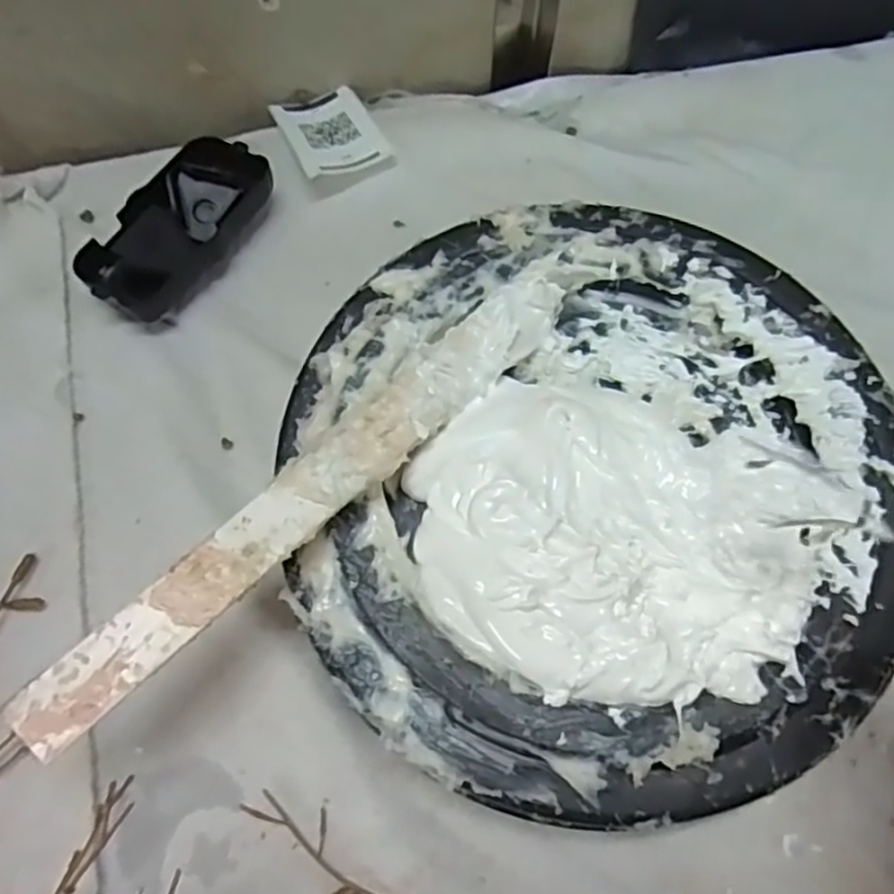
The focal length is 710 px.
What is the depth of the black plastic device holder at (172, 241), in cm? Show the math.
Endpoints: (248, 147), (102, 299)
Real size ≈ 11.1 cm
Size in pixels = √((248 - 102)² + (299 - 147)²) = 211 px
Distance from the camera = focal length × real size / size in pixels = 710 × 11.1 / 211 = 37.4 cm
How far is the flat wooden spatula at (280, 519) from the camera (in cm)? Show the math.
Endpoints: (22, 743), (551, 286)
Real size ≈ 27.4 cm
Size in pixels = √((551 - 22)² + (743 - 286)²) = 699 px
Distance from the camera = focal length × real size / size in pixels = 710 × 27.4 / 699 = 27.8 cm
